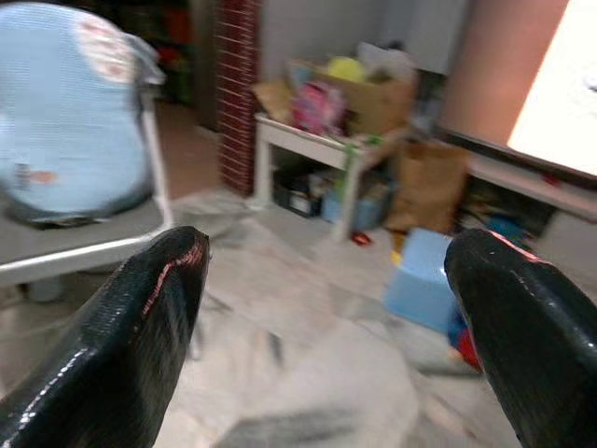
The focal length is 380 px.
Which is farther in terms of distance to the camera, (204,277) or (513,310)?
(204,277)

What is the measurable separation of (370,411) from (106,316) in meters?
1.013

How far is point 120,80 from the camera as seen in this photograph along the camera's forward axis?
0.852m

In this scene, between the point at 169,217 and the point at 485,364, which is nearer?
the point at 485,364

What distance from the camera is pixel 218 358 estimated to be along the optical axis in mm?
1029

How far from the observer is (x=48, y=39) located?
794 millimetres

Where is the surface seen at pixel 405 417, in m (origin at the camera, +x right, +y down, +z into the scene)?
(0.268, 0.491, 0.930)

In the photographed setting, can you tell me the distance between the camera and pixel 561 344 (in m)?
0.061

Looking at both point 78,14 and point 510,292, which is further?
point 78,14

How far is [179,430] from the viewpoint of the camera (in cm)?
86.6

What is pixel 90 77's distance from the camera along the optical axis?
0.824m

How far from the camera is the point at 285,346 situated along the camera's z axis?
1.080m

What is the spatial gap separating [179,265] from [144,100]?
97.1 centimetres

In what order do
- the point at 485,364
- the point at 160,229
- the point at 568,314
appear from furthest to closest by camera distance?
the point at 160,229
the point at 485,364
the point at 568,314

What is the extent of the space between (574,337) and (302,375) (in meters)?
1.029

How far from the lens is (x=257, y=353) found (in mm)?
1054

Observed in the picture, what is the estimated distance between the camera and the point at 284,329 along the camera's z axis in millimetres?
1131

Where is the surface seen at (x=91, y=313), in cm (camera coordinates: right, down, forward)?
(-3.3, 1.5, 6.1)

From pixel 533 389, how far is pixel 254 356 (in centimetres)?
104.9

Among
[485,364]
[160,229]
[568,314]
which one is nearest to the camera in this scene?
[568,314]

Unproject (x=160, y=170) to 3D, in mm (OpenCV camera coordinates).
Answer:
(-348, -126, 963)

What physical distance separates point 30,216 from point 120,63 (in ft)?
1.269

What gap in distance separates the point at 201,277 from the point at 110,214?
0.828 metres
